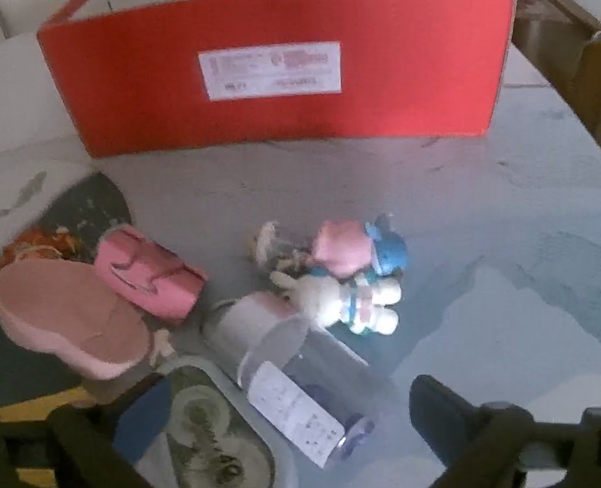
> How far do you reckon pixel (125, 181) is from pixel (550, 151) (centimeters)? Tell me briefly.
The distance is about 28.6 cm.
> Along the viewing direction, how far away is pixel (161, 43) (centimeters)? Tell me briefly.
Depth: 24.2 cm.
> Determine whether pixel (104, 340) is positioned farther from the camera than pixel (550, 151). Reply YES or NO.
NO
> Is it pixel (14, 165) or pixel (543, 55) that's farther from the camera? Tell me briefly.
The farther one is pixel (543, 55).
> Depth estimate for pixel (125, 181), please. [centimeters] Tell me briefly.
I'd estimate 29.7 cm.
